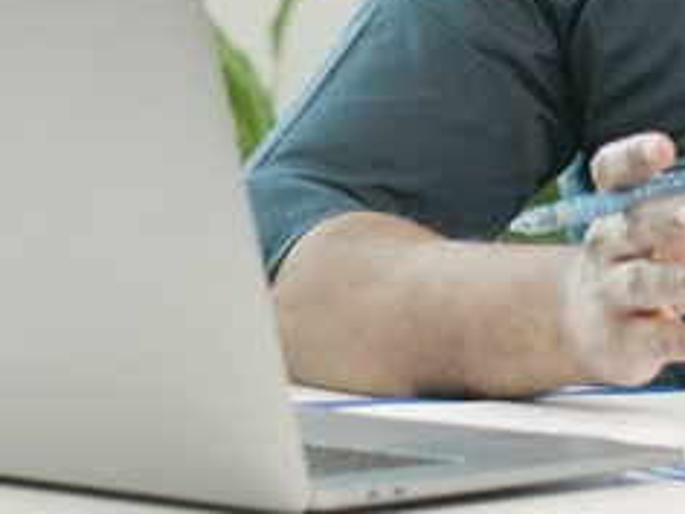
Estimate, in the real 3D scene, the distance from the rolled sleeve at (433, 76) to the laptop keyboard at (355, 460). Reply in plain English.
As the crow flies, the rolled sleeve at (433, 76) to the laptop keyboard at (355, 460) is 61 centimeters.

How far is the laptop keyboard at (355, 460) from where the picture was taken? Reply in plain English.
The range from the camera to the laptop keyboard at (355, 460) is 144 centimeters.

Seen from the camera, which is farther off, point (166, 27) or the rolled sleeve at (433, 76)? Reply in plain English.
Depth comparison of point (166, 27) and the rolled sleeve at (433, 76): the farther is the rolled sleeve at (433, 76).

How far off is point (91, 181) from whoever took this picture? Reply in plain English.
From the lens, point (91, 181) is about 133 centimeters away.

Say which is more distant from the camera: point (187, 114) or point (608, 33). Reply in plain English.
Between point (187, 114) and point (608, 33), the object deeper in the scene is point (608, 33).

